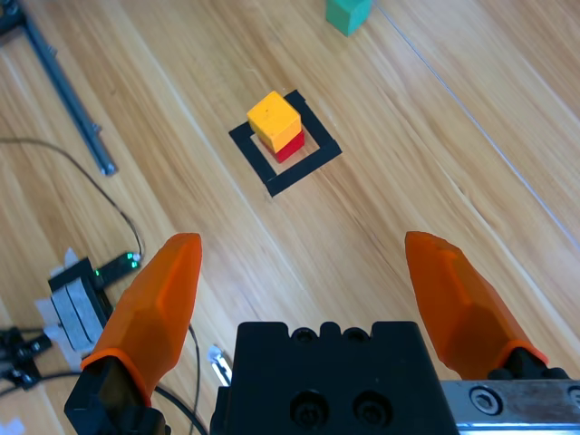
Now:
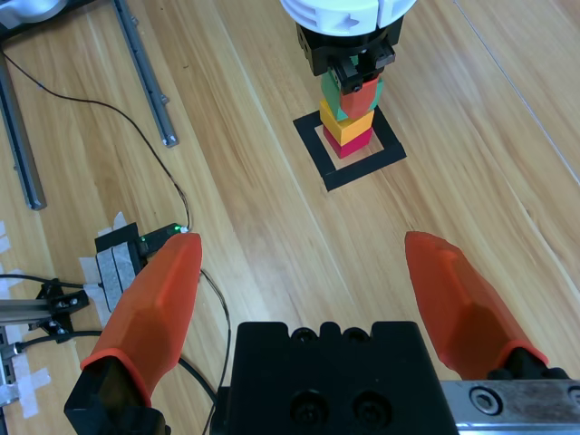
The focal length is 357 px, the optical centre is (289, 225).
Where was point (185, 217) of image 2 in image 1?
[136, 244]
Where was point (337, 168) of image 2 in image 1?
[278, 173]
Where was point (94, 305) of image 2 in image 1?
[58, 346]
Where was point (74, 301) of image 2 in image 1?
[36, 346]
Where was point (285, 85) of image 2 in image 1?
[215, 98]
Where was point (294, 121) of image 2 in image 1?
[230, 133]
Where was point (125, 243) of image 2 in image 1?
[79, 279]
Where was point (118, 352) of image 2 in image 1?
on the gripper
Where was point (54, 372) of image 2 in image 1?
[27, 420]
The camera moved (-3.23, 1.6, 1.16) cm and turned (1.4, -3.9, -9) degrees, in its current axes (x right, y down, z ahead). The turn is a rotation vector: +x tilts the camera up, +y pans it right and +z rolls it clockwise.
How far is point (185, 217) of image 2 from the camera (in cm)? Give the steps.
Match in image 1: (136, 244)
Lens distortion: small
With the camera's turn undone = (136, 244) rotated by (-1.4, 3.9, 9) degrees = (162, 230)
Shift in x = 162 − 185 = -23 px
Pixels from centre = 162 − 289 = -127 px
Depth = (focal length × move right − pixels from centre × move ahead) / shift = (357 × (-3.23) − (-127) × 1.16) / (-23) = (-1153.11 − (-147.32)) / (-23) = -1005.79 / (-23) = 43.7 cm
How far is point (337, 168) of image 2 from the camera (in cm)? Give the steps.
Match in image 1: (278, 173)
Lens distortion: small
With the camera's turn undone = (278, 173) rotated by (-1.4, 3.9, 9) degrees = (310, 183)
Shift in x = 310 − 337 = -27 px
Pixels from centre = 310 − 289 = 21 px
Depth = (focal length × move right − pixels from centre × move ahead) / shift = (357 × (-3.23) − 21 × 1.16) / (-27) = (-1153.11 − 24.36) / (-27) = -1177.47 / (-27) = 43.6 cm
